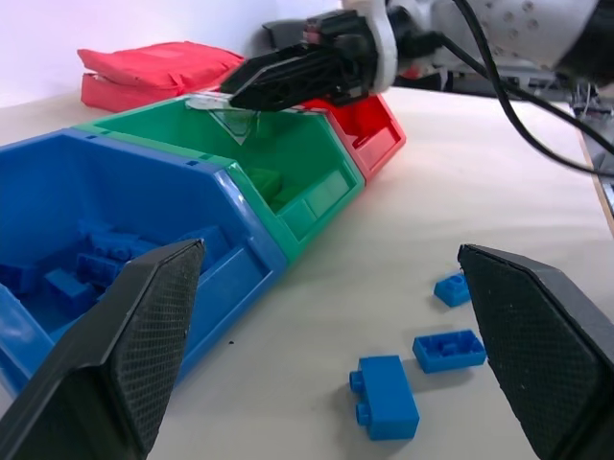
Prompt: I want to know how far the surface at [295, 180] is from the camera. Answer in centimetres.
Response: Roughly 33 centimetres from the viewpoint.

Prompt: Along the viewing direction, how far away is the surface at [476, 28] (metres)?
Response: Maybe 0.24 metres.

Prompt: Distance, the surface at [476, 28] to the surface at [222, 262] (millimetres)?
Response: Estimated: 218 millimetres.

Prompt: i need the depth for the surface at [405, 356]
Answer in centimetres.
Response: About 20 centimetres from the camera.

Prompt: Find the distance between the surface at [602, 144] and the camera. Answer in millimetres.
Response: Around 309 millimetres.

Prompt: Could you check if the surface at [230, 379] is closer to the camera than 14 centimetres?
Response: no

